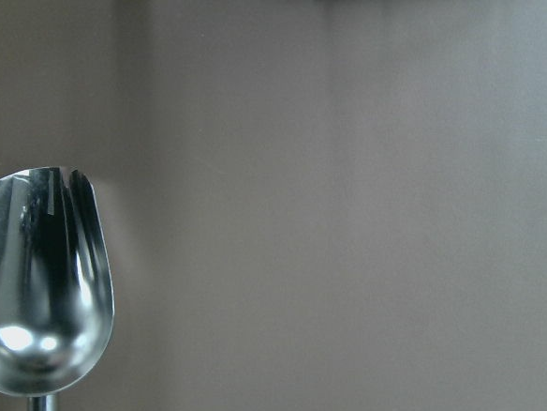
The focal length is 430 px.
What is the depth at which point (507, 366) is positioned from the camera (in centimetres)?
33.8

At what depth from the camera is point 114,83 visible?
306mm

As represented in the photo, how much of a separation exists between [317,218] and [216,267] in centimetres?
8.3

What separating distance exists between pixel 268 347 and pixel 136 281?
0.109 meters

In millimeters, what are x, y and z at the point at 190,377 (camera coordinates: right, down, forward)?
(-62, 128, 322)

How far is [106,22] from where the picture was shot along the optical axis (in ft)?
0.994

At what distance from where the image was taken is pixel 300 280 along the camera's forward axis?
32.3 cm

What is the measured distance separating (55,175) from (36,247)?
50 mm

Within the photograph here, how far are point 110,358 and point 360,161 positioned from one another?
23.4 cm

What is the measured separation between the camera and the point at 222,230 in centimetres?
31.7

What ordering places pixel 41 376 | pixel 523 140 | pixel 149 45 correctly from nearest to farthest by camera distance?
pixel 41 376 < pixel 149 45 < pixel 523 140

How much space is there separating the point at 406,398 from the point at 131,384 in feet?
0.685

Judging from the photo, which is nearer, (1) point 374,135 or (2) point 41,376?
(2) point 41,376

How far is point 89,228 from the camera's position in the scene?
29.5cm

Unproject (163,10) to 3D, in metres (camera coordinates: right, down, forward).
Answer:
(-0.077, -0.136, 0.305)

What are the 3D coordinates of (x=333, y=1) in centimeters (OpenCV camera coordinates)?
(4.3, -14.6, 31.2)

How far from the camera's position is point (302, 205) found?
0.320 metres

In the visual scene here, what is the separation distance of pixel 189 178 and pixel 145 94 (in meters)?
0.067

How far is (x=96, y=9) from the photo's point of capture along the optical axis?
0.990 feet

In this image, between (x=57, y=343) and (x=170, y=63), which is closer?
(x=57, y=343)

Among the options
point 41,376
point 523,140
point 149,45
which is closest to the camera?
point 41,376

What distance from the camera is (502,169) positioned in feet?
1.076

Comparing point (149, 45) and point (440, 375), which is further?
point (440, 375)
